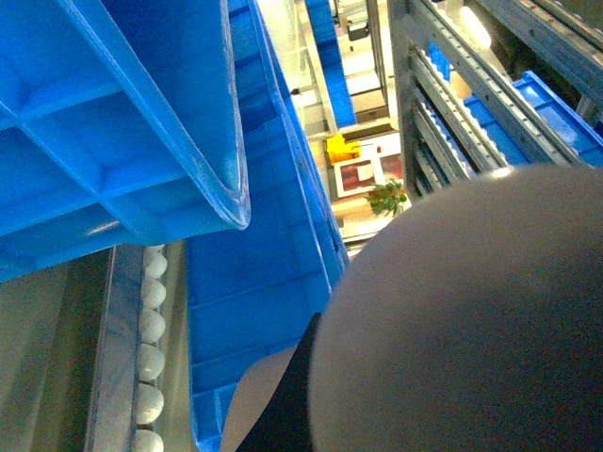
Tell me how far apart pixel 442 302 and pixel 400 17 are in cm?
97.0

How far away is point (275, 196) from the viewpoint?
18.09 inches

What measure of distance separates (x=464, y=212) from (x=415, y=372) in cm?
3.1

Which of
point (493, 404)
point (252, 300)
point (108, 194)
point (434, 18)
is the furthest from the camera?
point (434, 18)

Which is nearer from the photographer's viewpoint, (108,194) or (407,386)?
(407,386)

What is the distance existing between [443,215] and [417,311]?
0.78 inches

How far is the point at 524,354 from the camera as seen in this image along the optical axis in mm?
57

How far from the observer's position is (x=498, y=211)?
68 mm

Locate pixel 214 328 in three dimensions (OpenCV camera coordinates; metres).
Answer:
(-0.094, 0.093, 0.371)

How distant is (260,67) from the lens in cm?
60.8

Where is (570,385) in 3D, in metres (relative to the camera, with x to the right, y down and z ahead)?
(0.037, 0.022, 0.053)

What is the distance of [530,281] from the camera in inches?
2.39

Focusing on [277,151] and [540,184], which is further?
[277,151]

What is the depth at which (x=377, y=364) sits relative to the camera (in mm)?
65

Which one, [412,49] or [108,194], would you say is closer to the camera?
[108,194]

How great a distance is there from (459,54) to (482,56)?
0.164 ft

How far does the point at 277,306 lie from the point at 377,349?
31.4 cm

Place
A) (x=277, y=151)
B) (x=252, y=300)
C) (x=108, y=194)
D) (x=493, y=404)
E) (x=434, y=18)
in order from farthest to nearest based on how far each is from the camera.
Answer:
(x=434, y=18) → (x=277, y=151) → (x=252, y=300) → (x=108, y=194) → (x=493, y=404)

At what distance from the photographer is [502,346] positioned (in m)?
0.06

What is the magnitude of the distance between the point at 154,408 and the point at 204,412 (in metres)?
0.04

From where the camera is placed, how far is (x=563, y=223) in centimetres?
6.4

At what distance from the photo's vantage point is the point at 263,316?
1.215 ft

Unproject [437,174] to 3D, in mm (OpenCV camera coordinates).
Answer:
(364, -169, 1078)
